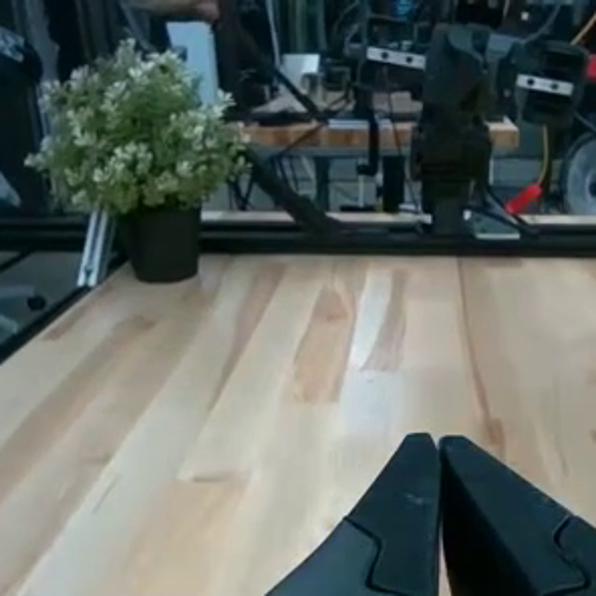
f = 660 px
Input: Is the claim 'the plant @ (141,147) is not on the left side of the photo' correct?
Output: No
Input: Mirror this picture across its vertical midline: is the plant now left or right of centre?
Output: Right
